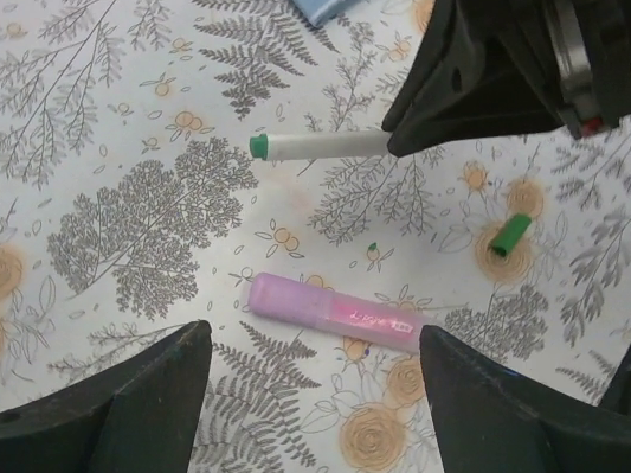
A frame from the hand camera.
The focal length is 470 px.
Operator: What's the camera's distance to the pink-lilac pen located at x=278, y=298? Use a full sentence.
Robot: Judging by eye, the pink-lilac pen is 26.4 cm from the camera.
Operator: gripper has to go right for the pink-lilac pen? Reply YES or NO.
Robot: NO
